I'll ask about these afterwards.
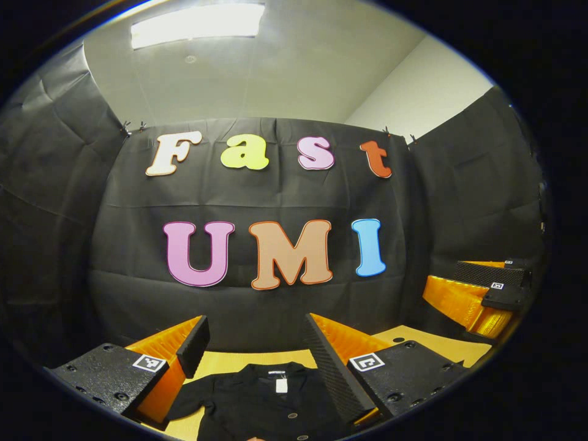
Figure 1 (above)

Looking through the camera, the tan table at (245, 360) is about 52.0 centimetres away.
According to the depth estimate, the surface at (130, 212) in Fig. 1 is 64.6 centimetres from the camera.
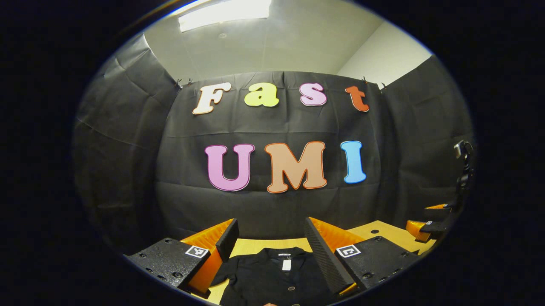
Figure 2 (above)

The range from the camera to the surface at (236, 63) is 183.3 centimetres.
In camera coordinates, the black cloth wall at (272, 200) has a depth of 65.7 centimetres.
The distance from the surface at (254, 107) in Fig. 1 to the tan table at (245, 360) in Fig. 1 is 273.3 centimetres.
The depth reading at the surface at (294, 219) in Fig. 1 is 77.3 centimetres.
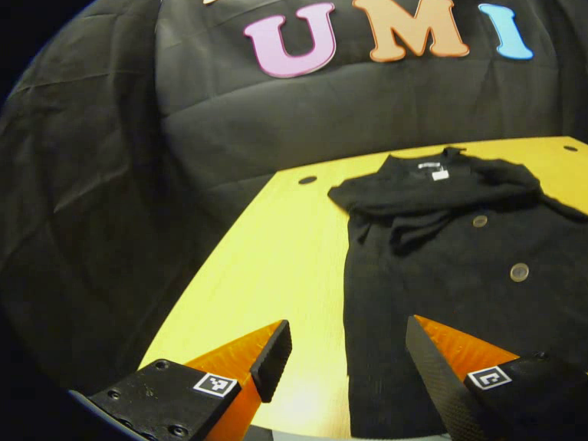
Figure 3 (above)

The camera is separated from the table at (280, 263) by 34.3 centimetres.
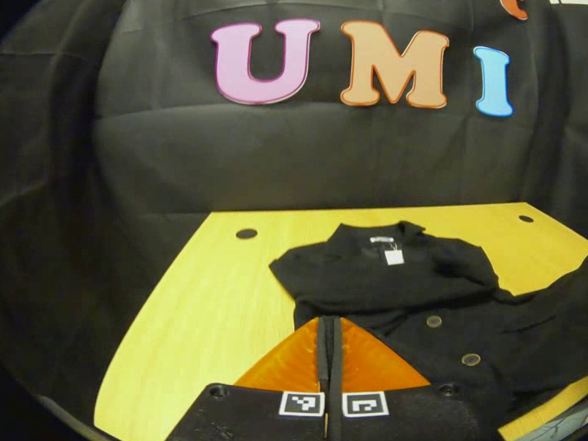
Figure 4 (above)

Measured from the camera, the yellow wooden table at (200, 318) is 34.5 centimetres away.
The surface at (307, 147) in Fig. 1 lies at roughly 92.3 centimetres from the camera.
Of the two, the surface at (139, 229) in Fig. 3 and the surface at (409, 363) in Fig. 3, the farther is the surface at (139, 229) in Fig. 3.
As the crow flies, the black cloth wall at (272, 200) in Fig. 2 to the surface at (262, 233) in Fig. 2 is 23.0 centimetres.
